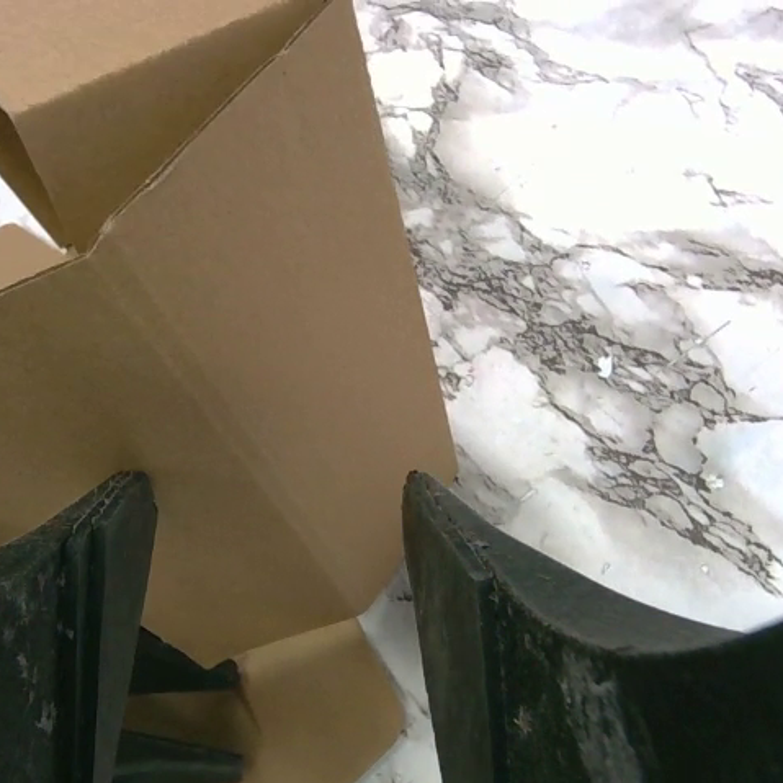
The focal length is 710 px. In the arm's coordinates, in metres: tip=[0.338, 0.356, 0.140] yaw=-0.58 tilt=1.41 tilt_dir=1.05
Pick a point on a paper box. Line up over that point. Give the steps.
Paper box: at (201, 355)
Going straight down, the gripper lands at: (324, 533)
Offset right in the image ≈ 0.000 m
Offset up in the image ≈ 0.011 m
Image right, in the arm's axes = (cos(yaw), sin(yaw)) = (cos(-0.58), sin(-0.58)) = (0.836, -0.548)
Image up, in the arm's axes = (-sin(yaw), cos(yaw)) = (0.548, 0.836)
Move = offset right × image right + offset up × image up = 0.000 × (0.836, -0.548) + 0.011 × (0.548, 0.836) = (0.006, 0.009) m
Target = tip + move = (0.338, 0.356) + (0.006, 0.009) = (0.344, 0.365) m
Distance to move = √(0.006² + 0.009²) = 0.011 m
Lined up before the move (within 0.02 m)? 0.011 < 0.02, so yes
